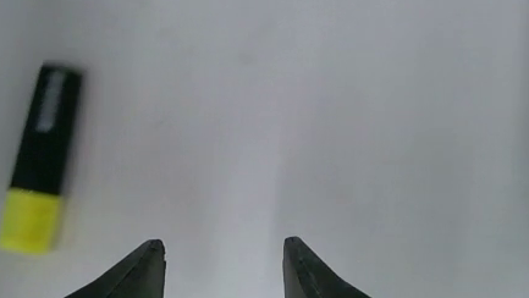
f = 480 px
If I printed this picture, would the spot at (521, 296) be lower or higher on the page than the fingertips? The spot at (521, 296) is lower in the picture.
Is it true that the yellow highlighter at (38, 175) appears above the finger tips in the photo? Yes.
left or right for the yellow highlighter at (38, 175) Pretty sure it's left.
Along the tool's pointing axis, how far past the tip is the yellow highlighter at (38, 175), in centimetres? That'd be 9.3 centimetres.
